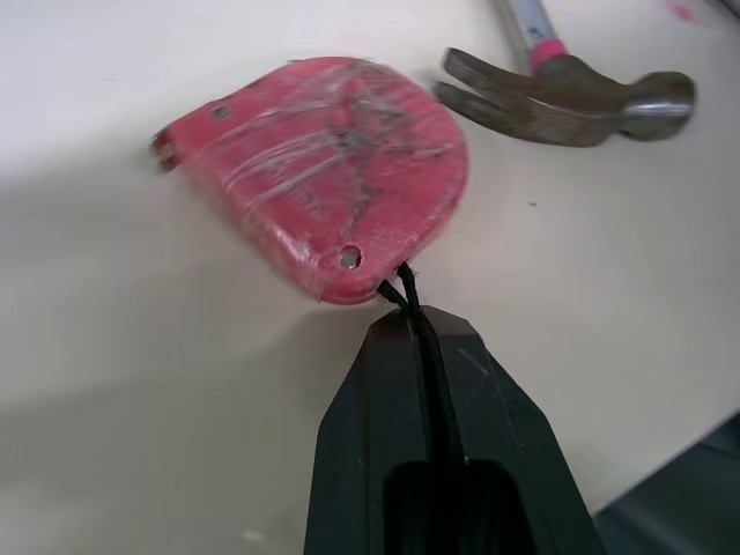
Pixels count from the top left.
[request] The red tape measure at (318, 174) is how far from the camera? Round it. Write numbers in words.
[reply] Ten centimetres.
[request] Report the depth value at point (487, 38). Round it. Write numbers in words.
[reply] Fifteen centimetres.
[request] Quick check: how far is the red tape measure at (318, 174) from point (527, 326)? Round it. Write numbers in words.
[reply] Six centimetres.
